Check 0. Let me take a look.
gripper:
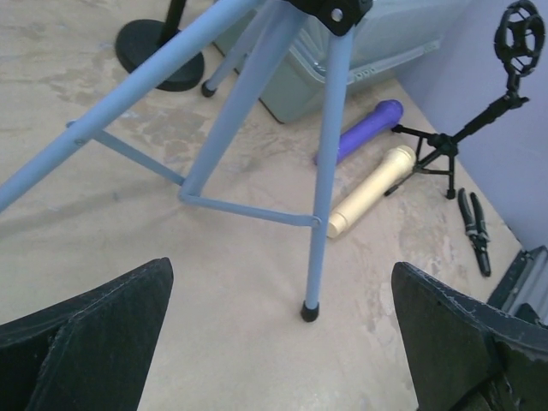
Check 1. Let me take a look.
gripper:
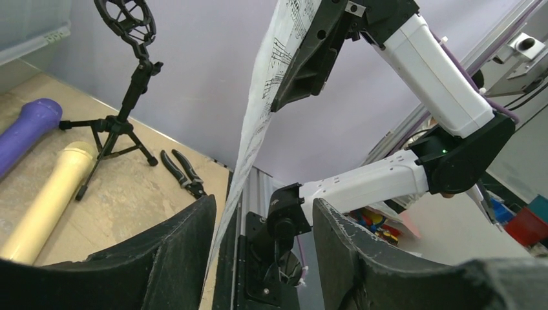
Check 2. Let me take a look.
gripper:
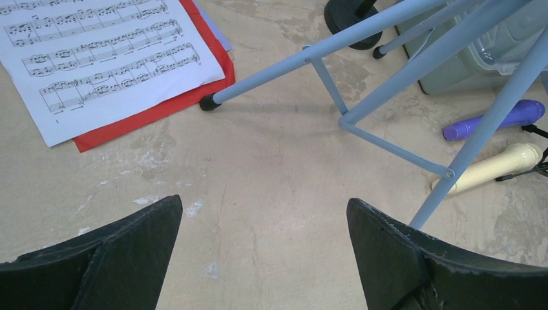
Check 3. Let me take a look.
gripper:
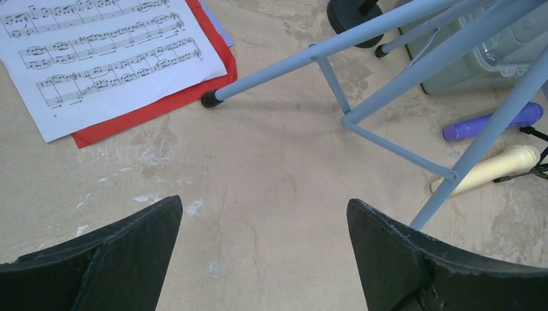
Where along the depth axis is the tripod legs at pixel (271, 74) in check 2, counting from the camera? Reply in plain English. Estimated at 27.1 cm.
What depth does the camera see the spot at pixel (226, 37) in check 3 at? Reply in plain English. I'd estimate 38.1 cm.
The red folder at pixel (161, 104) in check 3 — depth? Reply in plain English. Looks like 32.5 cm.
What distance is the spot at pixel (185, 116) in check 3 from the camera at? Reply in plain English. 33.2 cm or so.
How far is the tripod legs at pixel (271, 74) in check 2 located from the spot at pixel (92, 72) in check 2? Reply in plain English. Straight line: 21.4 cm.
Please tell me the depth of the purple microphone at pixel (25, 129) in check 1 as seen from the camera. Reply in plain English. Depth: 39.1 cm.
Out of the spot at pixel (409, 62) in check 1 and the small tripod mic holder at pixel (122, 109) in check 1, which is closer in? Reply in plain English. The spot at pixel (409, 62) in check 1 is nearer.
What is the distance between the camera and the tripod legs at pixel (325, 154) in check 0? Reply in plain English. 25.5 cm or so.
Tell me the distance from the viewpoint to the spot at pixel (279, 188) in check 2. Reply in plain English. It's 35.2 cm away.
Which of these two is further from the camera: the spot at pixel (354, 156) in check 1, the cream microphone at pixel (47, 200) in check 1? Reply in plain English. The spot at pixel (354, 156) in check 1 is more distant.
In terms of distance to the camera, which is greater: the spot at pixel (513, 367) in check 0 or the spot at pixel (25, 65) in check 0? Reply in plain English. The spot at pixel (25, 65) in check 0 is more distant.
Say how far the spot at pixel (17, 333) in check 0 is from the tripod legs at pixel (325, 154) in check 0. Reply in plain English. I get 20.8 cm.
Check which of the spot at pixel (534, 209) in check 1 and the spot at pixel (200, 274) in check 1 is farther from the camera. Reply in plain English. The spot at pixel (534, 209) in check 1, it's more distant.
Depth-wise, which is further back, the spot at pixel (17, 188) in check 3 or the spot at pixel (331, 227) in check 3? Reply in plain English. The spot at pixel (331, 227) in check 3, it's more distant.
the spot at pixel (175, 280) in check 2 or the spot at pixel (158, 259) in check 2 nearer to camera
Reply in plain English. That's the spot at pixel (158, 259) in check 2.
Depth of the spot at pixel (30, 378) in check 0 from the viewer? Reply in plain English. The spot at pixel (30, 378) in check 0 sits about 7.2 cm away.
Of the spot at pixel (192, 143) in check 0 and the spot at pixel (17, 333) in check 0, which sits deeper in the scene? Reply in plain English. The spot at pixel (192, 143) in check 0 lies farther out.
